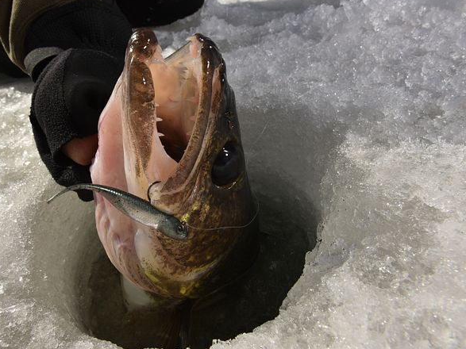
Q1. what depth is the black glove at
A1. 14.0 in

